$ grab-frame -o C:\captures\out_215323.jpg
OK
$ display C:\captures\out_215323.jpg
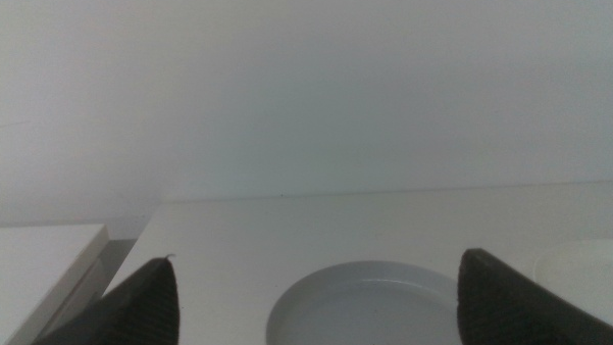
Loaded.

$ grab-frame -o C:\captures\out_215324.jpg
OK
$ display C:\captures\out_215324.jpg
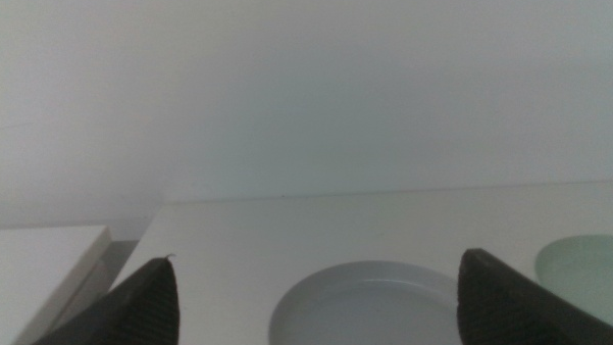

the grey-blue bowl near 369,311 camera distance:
42.3 centimetres
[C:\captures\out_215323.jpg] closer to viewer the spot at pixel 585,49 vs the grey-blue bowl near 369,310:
the grey-blue bowl near 369,310
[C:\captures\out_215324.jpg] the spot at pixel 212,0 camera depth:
55.6 centimetres
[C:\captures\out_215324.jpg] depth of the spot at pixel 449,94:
60.7 centimetres
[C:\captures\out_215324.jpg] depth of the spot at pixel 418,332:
39.3 centimetres
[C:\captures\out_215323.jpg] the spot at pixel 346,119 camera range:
61.6 centimetres
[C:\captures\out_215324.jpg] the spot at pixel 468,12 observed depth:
56.6 centimetres
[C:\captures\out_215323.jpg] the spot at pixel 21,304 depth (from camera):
45.2 centimetres
